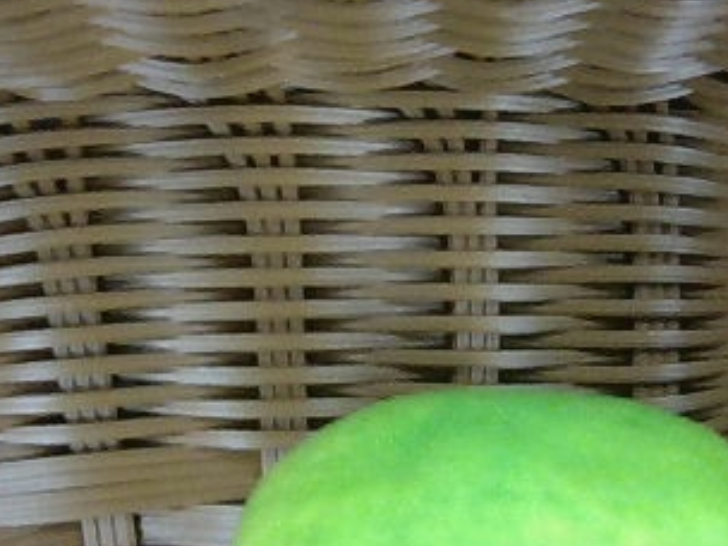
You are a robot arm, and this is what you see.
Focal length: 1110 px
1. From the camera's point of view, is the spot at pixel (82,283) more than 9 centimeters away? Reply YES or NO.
YES.
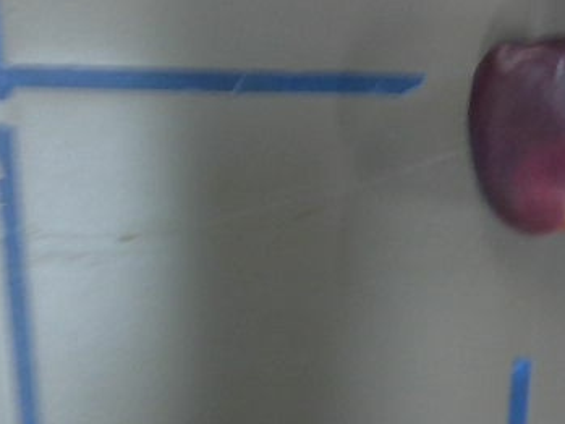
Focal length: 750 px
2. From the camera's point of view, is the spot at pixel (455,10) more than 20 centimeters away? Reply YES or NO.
YES.
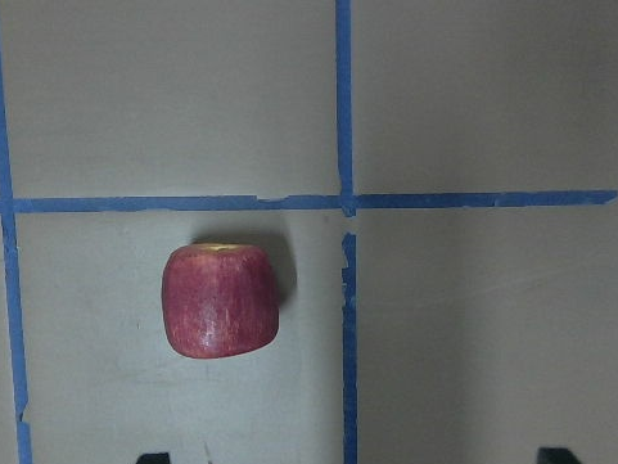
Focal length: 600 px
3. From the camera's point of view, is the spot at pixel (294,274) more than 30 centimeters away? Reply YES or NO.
YES.
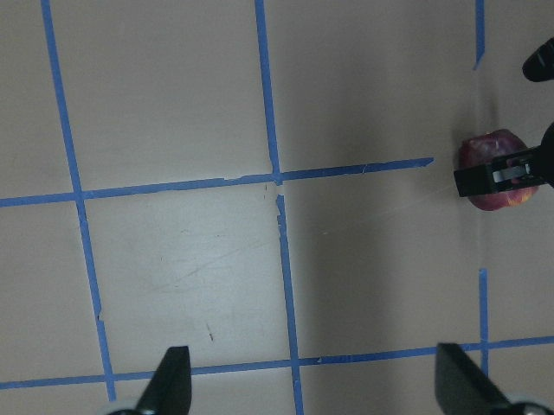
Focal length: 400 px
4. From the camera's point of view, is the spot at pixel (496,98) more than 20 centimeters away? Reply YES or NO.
YES.
